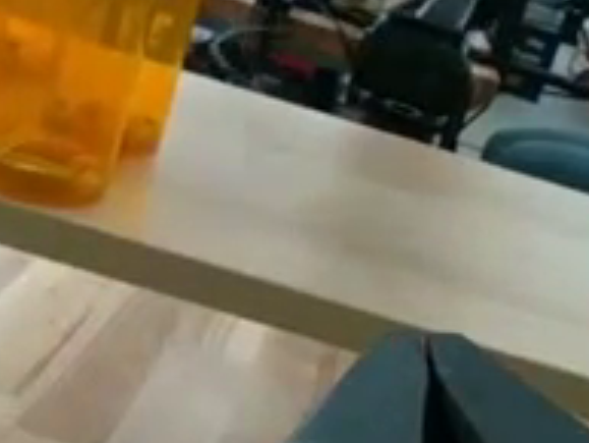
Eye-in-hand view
more distant: the surface at (437,59) or the surface at (315,212) - The surface at (437,59).
range to the surface at (346,236) - 28.9 cm.
more remote of the surface at (581,413) and the surface at (422,114) - The surface at (422,114).
more distant of the surface at (65,7) / the surface at (437,377) - The surface at (65,7).
